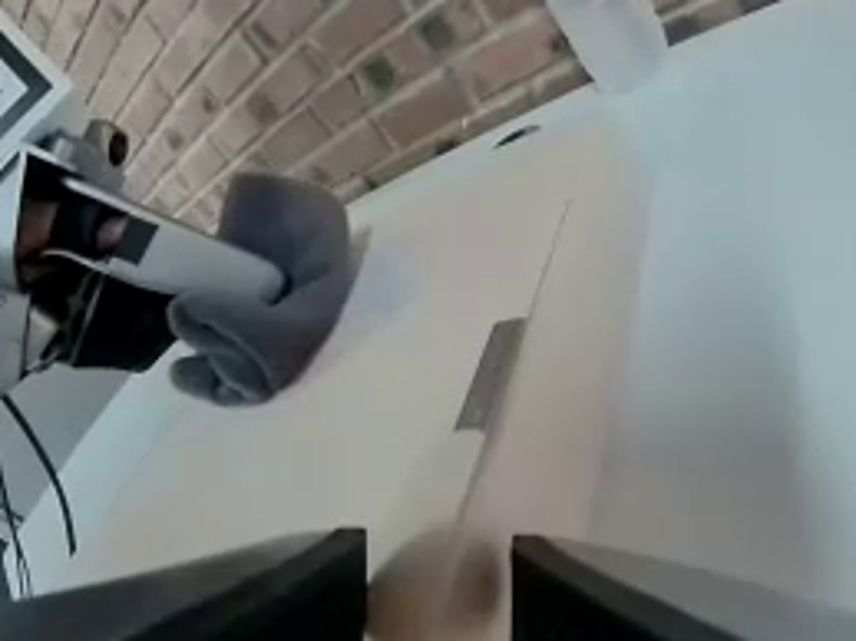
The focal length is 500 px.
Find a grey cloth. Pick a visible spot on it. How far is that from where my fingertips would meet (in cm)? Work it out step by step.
Where the fingertips would meet: pixel (402, 524), depth ≈ 10.7 cm
Grey cloth: pixel (252, 351), depth ≈ 21.7 cm
Forward = object depth - fingertip depth = 21.7 - 10.7 = 11.0 cm
Right of the fingertips ≈ -7.4 cm
Down from the fingertips ≈ -2.5 cm
Distance = sqrt(forward^2 + right^2 + down^2) = sqrt(11.0^2 + (-7.4)^2 + (-2.5)^2) = 13.5 cm
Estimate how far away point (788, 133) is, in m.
0.22
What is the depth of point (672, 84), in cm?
33.8
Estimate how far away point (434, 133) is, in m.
0.56
